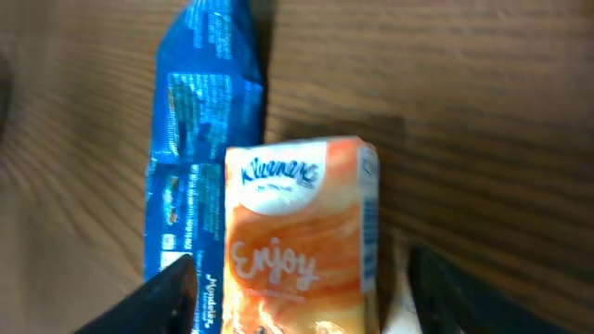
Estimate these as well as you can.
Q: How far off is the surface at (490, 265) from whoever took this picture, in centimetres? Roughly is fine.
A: Roughly 9 centimetres from the viewpoint.
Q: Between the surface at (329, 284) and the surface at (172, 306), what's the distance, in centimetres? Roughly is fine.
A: Straight line: 4 centimetres.
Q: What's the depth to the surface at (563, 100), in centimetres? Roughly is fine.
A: Somewhere near 9 centimetres.
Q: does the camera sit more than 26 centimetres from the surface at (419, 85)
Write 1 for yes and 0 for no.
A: 0
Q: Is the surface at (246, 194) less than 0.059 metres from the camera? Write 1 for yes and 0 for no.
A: 0
